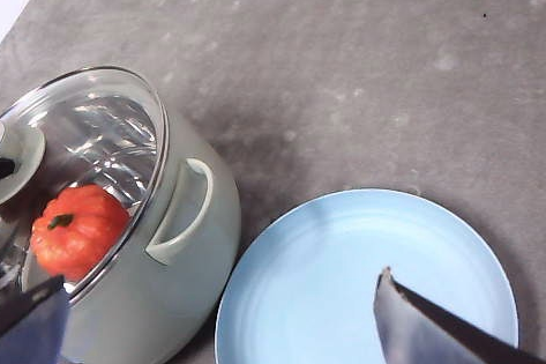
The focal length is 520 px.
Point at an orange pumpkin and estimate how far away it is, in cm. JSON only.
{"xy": [77, 232], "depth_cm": 40.4}
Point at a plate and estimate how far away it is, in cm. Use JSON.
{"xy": [365, 304], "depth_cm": 37.2}
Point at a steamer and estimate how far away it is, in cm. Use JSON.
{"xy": [178, 281], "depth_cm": 36.3}
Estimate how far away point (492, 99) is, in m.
0.407
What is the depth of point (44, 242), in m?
0.410
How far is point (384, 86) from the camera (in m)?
0.466
